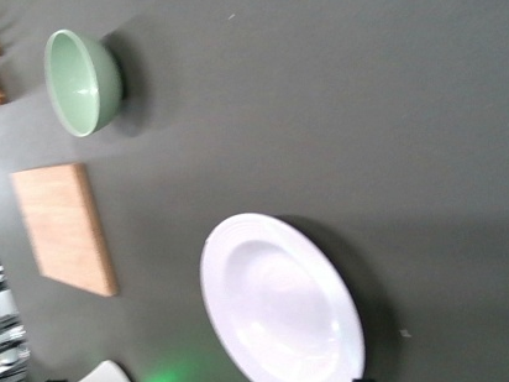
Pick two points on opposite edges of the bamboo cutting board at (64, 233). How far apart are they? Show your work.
Real span ≈ 24.2 cm
Opposite edges: (46, 167), (80, 289)
Span in the image = sqrt((80 - 46)^2 + (289 - 167)^2) = 127 px
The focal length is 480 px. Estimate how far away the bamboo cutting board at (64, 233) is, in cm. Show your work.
Depth = focal length * real span / span in the image = 480 * 24.2 / 127 = 91.5 cm
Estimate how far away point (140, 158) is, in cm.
64.9
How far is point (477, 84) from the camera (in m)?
0.315
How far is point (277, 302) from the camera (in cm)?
51.9
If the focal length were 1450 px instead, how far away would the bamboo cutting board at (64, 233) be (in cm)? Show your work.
Depth = focal length * real span / span in the image = 1450 * 24.2 / 127 = 276.3 cm
